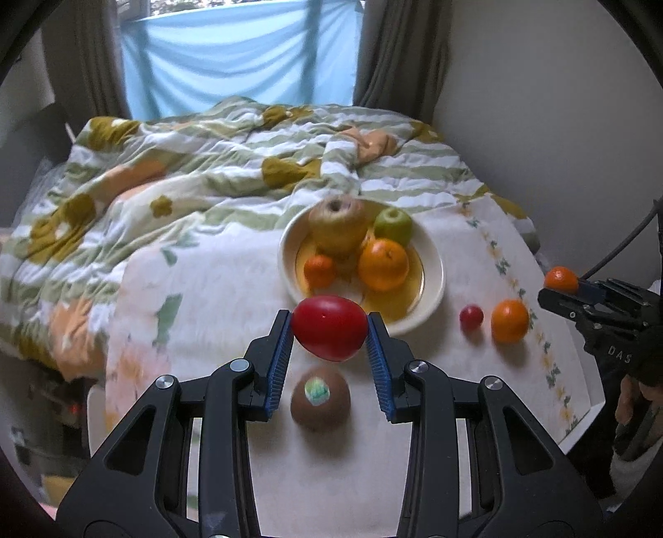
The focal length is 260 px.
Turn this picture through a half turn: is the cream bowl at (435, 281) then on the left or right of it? left
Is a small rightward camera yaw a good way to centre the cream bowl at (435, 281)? yes
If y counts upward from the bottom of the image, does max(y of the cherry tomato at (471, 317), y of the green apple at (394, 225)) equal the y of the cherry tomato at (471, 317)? no
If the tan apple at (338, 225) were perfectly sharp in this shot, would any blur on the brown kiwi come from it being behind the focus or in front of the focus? in front of the focus
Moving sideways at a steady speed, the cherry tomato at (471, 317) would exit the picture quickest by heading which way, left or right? right
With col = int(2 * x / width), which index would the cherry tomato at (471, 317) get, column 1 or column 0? column 1
